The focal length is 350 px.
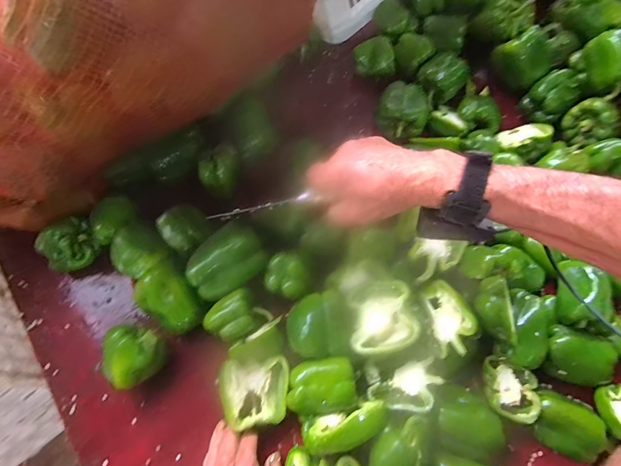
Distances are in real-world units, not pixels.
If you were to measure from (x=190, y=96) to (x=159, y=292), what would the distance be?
0.243 m

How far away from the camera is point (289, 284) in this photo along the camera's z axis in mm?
456

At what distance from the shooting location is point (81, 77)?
334mm

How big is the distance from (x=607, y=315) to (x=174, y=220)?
571mm

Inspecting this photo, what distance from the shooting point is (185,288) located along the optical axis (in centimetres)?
47.4

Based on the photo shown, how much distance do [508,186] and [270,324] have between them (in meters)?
0.320

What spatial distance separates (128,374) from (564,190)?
0.493 meters

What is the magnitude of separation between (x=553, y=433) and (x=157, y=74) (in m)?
0.593

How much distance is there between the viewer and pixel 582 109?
1.793 feet

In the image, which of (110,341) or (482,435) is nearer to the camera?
(482,435)

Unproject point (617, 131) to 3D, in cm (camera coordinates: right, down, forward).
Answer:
(45.5, -15.1, 51.4)

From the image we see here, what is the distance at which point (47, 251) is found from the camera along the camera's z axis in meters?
0.496

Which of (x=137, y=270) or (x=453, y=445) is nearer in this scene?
(x=453, y=445)

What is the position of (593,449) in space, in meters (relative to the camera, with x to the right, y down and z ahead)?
(0.323, 0.246, 0.400)

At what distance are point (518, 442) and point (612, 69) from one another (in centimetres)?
53.4

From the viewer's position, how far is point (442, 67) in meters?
0.586

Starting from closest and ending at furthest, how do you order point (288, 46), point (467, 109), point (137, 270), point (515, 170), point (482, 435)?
point (515, 170) < point (482, 435) < point (288, 46) < point (137, 270) < point (467, 109)

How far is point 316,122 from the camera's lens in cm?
73.6

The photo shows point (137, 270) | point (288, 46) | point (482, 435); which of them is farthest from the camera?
point (137, 270)

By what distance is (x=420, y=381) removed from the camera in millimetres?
418

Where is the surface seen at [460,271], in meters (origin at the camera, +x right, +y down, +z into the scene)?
(0.195, 0.050, 0.457)

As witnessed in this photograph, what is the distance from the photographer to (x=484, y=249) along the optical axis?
1.475 feet

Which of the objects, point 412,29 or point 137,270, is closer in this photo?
point 137,270
